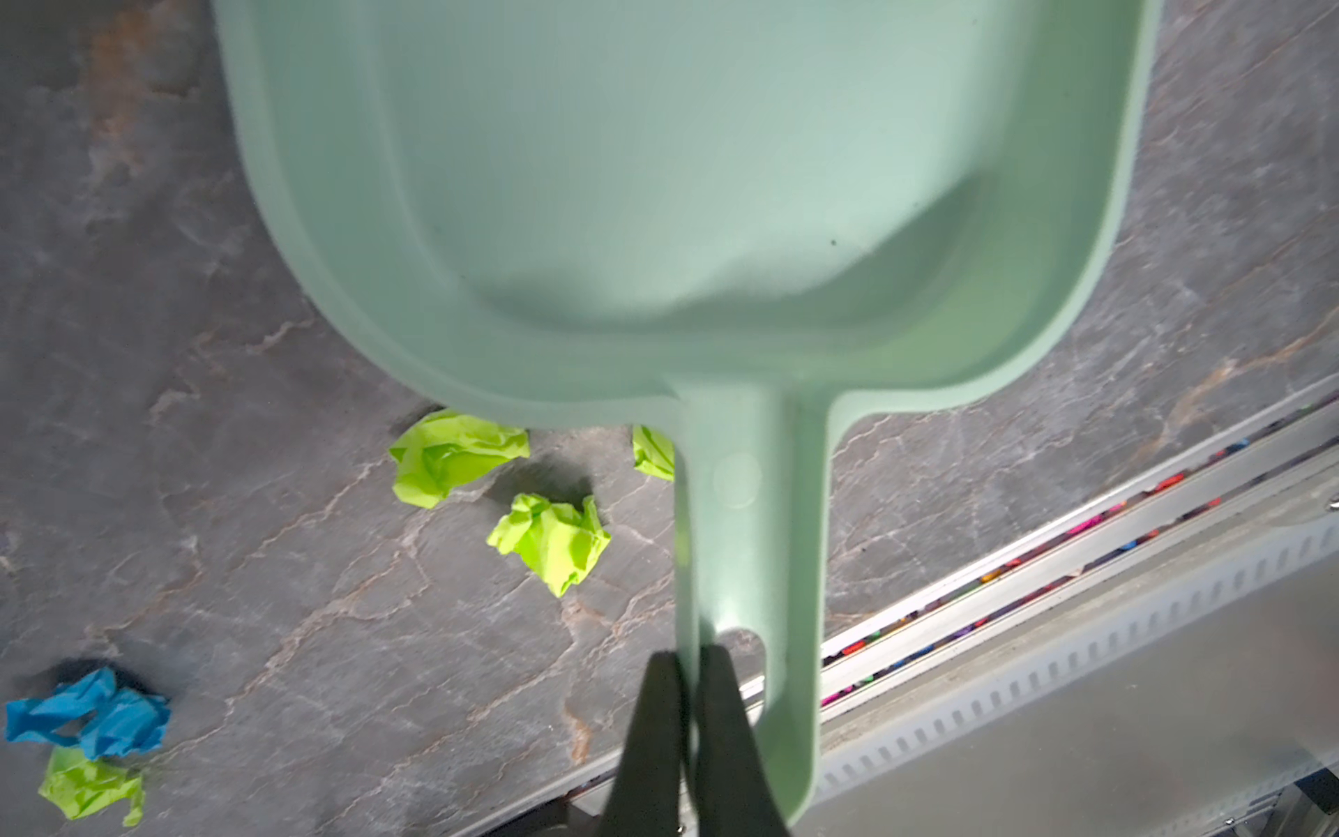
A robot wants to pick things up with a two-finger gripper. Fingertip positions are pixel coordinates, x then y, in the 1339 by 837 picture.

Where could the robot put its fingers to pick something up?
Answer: [[506, 568], [605, 473]]

